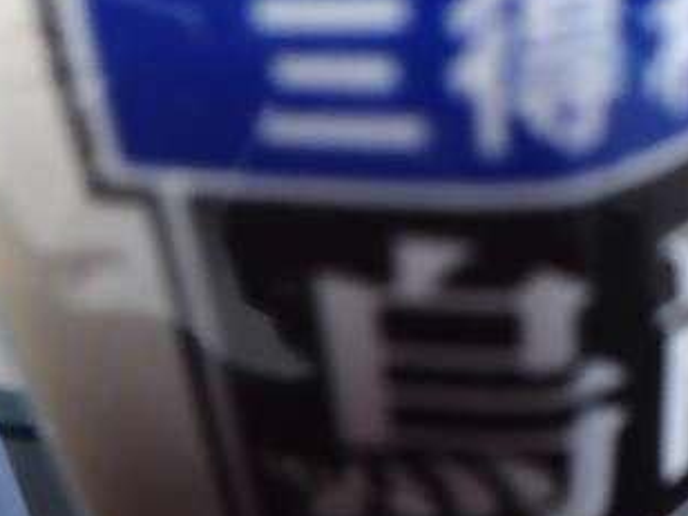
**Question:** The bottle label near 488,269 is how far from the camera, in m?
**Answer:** 0.045 m

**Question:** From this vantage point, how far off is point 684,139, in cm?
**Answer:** 4.4 cm

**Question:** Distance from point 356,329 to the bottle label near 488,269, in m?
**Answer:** 0.007 m

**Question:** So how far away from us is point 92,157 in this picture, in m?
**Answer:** 0.047 m

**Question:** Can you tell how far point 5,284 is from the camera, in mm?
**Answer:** 54 mm

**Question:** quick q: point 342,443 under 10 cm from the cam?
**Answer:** yes

